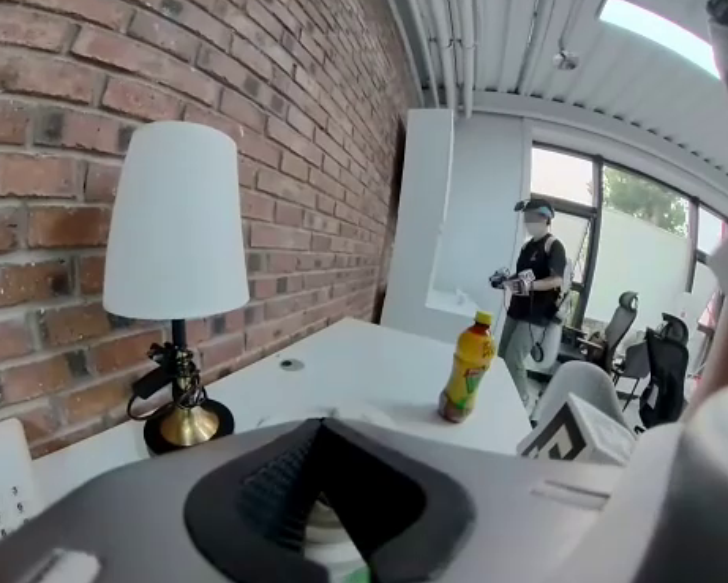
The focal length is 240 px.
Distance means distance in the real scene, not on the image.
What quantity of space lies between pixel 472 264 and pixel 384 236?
60.11 inches

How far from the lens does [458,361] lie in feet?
1.356

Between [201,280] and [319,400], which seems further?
[319,400]

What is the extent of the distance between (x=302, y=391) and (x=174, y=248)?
0.370 meters

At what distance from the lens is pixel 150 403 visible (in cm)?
26.6

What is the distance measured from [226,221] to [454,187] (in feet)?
9.094

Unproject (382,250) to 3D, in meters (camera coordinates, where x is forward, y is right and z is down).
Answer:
(1.484, 0.120, -0.255)

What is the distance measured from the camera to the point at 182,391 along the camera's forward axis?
227 mm

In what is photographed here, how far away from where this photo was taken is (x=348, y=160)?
803mm

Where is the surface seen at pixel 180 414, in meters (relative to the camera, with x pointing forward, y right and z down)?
(0.228, -0.232, 0.161)

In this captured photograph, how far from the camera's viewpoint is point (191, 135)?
0.149m

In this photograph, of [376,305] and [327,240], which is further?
[376,305]

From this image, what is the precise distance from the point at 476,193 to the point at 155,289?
9.503 ft

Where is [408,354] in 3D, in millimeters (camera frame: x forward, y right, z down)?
(710, 136, 190)

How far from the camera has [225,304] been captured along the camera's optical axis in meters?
0.190

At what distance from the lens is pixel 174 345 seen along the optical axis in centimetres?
21.7

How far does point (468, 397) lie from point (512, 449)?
0.128 metres

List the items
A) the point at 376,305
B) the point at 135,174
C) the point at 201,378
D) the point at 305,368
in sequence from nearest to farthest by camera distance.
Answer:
the point at 135,174
the point at 201,378
the point at 305,368
the point at 376,305

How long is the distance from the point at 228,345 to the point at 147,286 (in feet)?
1.079

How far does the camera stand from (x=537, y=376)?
2.552 m

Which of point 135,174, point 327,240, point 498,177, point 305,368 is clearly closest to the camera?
point 135,174

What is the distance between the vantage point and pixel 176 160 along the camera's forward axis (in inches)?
5.73
